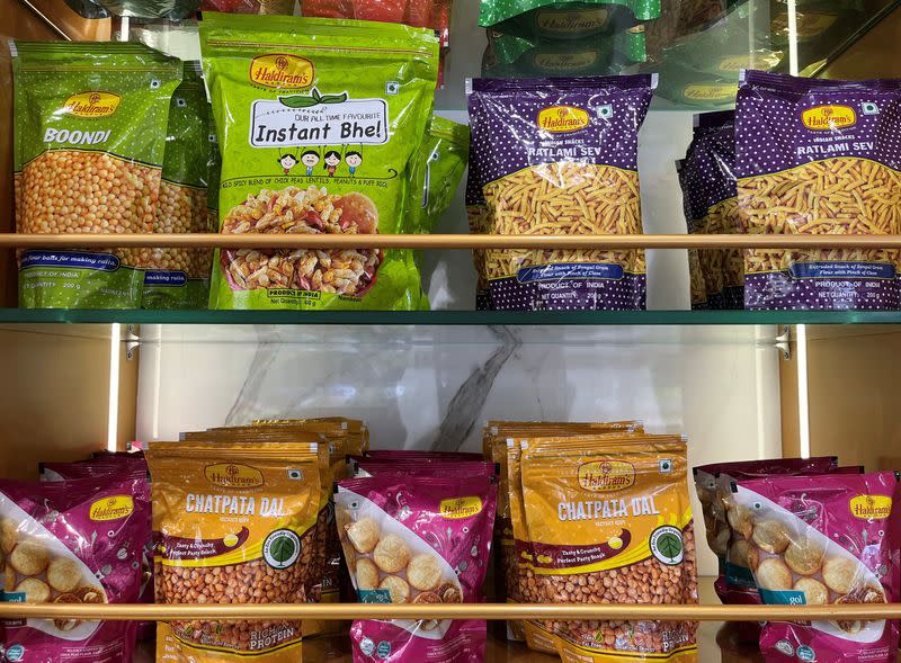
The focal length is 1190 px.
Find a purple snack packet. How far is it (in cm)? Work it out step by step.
Location: (561, 186)
Edge pixels: (552, 80), (570, 307)
Size in pixels = √((570 − 552)² + (307 − 80)²) = 228 px
True size ≈ 20.0 cm
Depth = focal length × true size ÷ size in pixels = 1190 × 20.0 ÷ 228 = 104.4 cm
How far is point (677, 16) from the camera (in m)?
1.173
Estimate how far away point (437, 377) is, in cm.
124.1
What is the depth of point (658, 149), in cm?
125.2
